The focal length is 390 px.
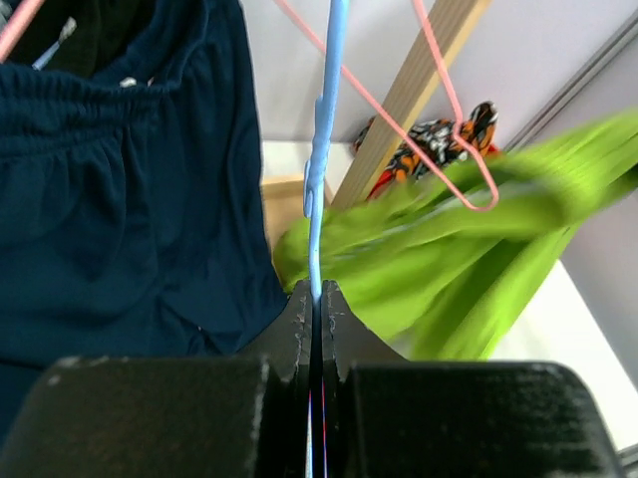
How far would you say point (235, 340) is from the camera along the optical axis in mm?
517

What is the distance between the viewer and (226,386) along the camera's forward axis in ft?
0.107

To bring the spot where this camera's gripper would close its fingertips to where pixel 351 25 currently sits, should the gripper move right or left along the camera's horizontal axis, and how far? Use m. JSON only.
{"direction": "right", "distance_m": 0.049}

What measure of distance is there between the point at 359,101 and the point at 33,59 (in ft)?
1.916

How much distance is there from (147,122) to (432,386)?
0.303 meters

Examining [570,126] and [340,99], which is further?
[570,126]

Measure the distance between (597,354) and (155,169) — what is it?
0.881 metres

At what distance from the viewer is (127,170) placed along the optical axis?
11.59 inches

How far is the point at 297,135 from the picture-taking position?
822 millimetres

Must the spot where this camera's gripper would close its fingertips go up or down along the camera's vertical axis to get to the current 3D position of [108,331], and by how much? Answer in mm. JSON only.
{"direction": "down", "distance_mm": 63}

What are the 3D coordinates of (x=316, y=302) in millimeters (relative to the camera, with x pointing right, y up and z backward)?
(-2, -18, -117)

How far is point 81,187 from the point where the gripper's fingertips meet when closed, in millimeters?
181

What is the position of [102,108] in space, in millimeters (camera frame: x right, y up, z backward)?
(-127, 77, -222)

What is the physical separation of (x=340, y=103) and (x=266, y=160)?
0.186 metres

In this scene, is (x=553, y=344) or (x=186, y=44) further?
(x=553, y=344)

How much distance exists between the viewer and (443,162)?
801 millimetres

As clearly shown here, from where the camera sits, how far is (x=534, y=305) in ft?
2.611

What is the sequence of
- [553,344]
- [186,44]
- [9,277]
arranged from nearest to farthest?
[9,277], [186,44], [553,344]

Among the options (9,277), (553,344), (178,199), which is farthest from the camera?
(553,344)

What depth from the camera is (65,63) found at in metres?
0.270

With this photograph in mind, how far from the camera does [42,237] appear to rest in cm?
24.1

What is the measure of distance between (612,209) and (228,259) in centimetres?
82.6

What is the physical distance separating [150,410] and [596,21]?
3.320 feet

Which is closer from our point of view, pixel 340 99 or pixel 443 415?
pixel 443 415

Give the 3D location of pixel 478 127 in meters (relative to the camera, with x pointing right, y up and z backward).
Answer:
(0.311, 0.228, -0.773)

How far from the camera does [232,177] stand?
47.1cm

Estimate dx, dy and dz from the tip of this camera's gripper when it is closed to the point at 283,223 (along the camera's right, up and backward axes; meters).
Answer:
(-0.068, 0.051, -0.549)
